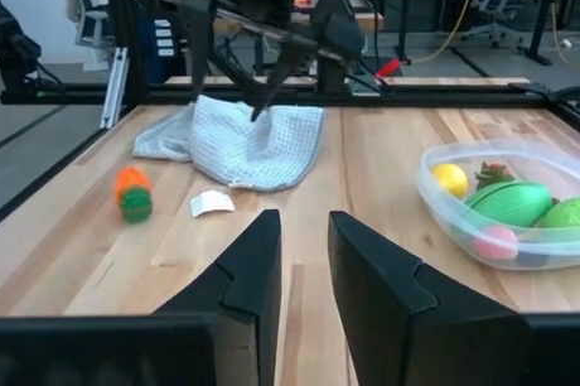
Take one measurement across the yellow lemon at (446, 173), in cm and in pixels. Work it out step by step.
True size ~ 3.8 cm
Opposite edges: (435, 165), (466, 189)
Size in the image = sqrt((466 - 435)**2 + (189 - 165)**2) = 39 px
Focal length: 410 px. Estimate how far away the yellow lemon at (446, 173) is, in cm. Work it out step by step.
Distance from the camera = focal length * true size / size in the image = 410 * 3.8 / 39 = 39.9 cm
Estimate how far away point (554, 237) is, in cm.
32.9
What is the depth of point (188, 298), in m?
0.062
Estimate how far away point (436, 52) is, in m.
4.199
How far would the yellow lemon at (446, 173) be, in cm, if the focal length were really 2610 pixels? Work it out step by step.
Distance from the camera = focal length * true size / size in the image = 2610 * 3.8 / 39 = 254.3 cm
